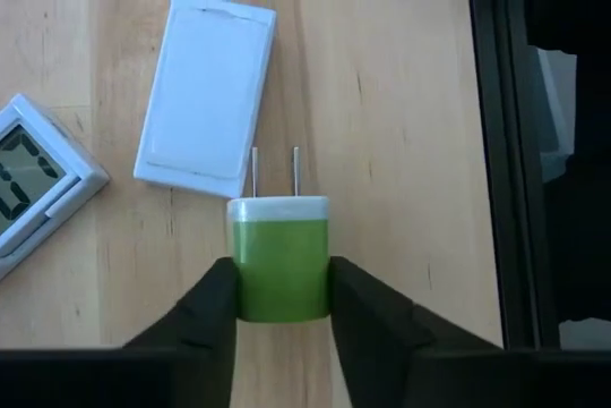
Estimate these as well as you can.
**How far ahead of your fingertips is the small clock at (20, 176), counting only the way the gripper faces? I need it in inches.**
around 0.4 in

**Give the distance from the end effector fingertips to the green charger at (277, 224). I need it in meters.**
around 0.018 m

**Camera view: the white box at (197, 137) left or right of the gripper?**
left

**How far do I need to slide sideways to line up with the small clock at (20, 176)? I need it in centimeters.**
8.0 cm to the left

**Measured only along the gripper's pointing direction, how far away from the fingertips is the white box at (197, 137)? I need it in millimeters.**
around 14 mm

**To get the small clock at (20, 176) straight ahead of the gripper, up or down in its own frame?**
up

